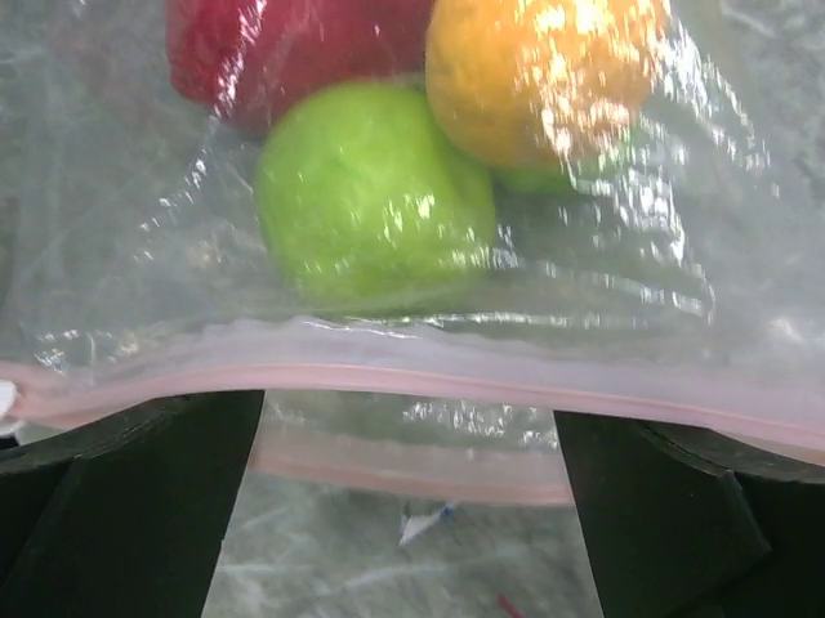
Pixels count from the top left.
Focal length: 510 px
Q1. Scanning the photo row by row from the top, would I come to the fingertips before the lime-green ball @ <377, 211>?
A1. Nope.

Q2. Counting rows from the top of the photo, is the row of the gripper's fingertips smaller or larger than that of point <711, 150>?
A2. Larger.

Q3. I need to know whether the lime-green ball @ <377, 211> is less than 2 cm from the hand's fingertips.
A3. Nope.

